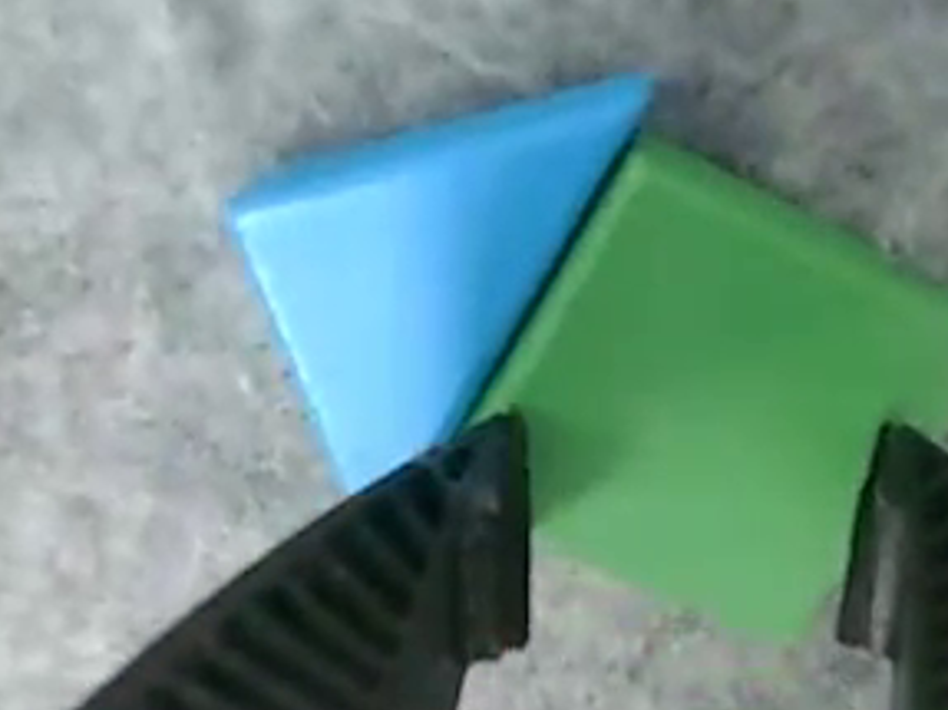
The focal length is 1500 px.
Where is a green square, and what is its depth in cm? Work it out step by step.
Pixel: (715, 361)
Opposite edges: (541, 307), (864, 473)
Apparent size = sqrt((864 - 541)^2 + (473 - 307)^2) = 363 px
Real size: about 2.9 cm
Depth = focal length * real size / apparent size = 1500 * 2.9 / 363 = 12.0 cm
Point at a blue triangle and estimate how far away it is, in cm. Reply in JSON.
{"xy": [404, 249], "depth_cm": 11.5}
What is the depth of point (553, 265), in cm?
11.6
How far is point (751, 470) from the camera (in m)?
0.121
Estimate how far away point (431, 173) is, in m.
0.112
